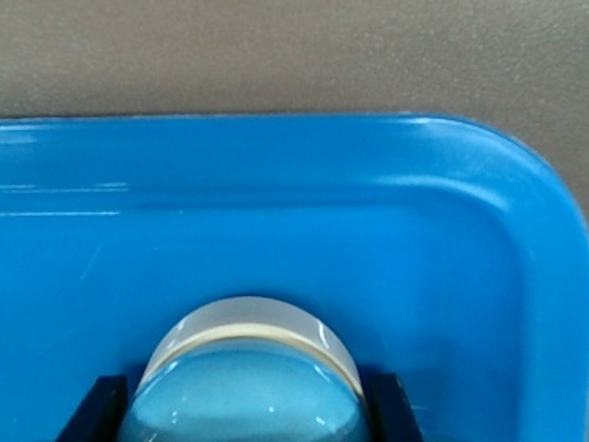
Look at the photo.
- The spot at pixel (x=87, y=266) or the spot at pixel (x=309, y=428), farther from camera? Reply in plain English.
- The spot at pixel (x=87, y=266) is the farther one.
- Estimate how far from the lens the spot at pixel (x=133, y=102) is. Reply in plain English.
- I'd estimate 0.147 m.
- What's the camera's distance to the spot at pixel (x=379, y=105)? Reply in plain English.
- 0.147 m or so.
